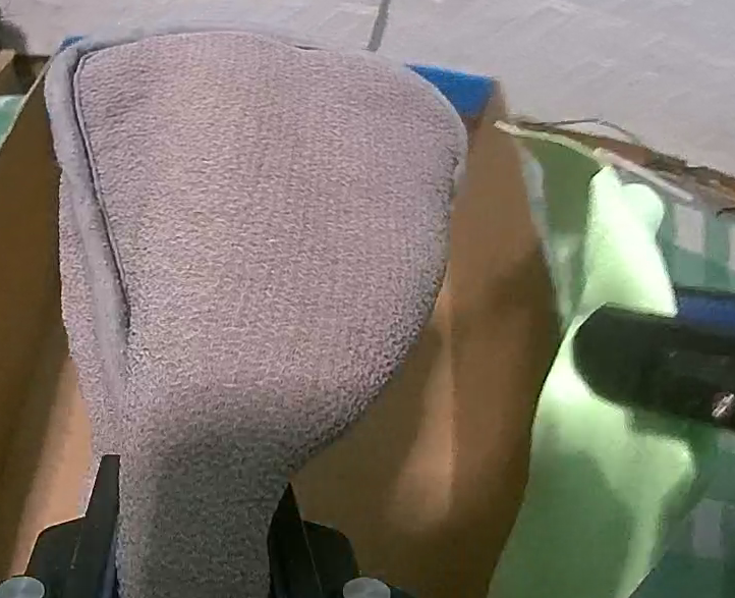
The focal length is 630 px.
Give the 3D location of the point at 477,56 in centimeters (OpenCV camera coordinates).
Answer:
(18.8, -36.7, 91.3)

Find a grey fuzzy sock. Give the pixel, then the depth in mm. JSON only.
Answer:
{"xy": [252, 258], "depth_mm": 103}

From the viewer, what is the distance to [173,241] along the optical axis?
105 mm

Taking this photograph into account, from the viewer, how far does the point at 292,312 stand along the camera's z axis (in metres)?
0.100

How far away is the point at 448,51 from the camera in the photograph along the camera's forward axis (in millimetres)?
907

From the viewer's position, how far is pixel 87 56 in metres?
0.137

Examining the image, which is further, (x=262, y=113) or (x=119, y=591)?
(x=262, y=113)

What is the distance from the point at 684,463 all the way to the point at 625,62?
0.944 meters

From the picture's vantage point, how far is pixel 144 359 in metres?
0.091

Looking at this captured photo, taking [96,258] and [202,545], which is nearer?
[202,545]

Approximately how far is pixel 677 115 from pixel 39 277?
103.5 centimetres

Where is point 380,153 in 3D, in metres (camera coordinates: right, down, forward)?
(0.004, -0.032, 0.139)

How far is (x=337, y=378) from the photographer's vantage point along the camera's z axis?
9.7cm

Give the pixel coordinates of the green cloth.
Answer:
(589, 491)

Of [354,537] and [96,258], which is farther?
[354,537]

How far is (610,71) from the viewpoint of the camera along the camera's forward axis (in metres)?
0.911

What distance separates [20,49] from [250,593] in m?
1.083

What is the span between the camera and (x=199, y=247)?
10.3cm

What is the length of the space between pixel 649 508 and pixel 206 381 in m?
0.098
